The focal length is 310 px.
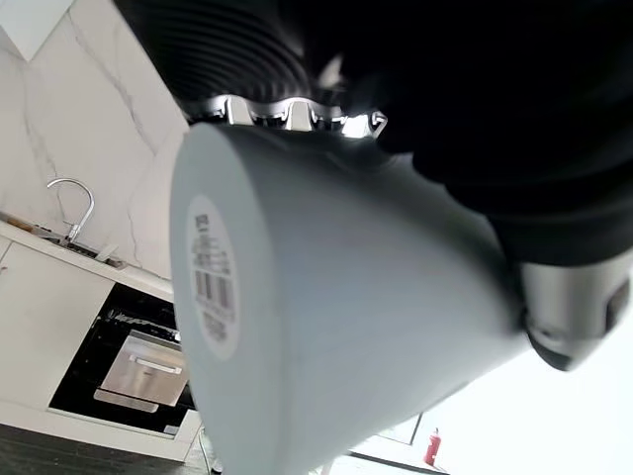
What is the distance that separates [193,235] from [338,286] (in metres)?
0.058

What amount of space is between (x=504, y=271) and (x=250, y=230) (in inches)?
2.68

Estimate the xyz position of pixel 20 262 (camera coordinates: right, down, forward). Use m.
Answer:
(-1.257, 0.031, 1.257)

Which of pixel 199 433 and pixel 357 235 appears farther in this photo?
pixel 199 433

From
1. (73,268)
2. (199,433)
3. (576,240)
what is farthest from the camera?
(199,433)

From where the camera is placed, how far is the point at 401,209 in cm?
7.5

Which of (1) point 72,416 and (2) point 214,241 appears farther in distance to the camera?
(1) point 72,416

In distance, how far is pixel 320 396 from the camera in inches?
2.59

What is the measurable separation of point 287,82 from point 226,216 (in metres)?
0.036

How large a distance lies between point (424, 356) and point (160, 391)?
56.82 inches

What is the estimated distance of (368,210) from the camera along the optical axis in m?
0.072

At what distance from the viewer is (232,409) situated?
0.278ft

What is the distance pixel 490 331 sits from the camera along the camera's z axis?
8.6cm

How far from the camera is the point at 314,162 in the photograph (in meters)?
0.072

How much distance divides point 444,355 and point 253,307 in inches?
2.00

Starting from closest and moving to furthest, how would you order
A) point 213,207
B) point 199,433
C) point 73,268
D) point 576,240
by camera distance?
point 576,240, point 213,207, point 73,268, point 199,433

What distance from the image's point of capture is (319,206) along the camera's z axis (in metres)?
0.068

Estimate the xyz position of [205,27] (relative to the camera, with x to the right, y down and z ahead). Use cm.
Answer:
(-2.3, -4.4, 6.0)

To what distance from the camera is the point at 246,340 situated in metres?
0.075

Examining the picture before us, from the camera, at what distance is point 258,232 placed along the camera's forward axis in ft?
0.214

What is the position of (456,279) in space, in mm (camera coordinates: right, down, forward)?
(33, 6, 77)

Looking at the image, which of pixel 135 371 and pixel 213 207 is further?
pixel 135 371

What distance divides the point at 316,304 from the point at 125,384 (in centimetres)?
144.2
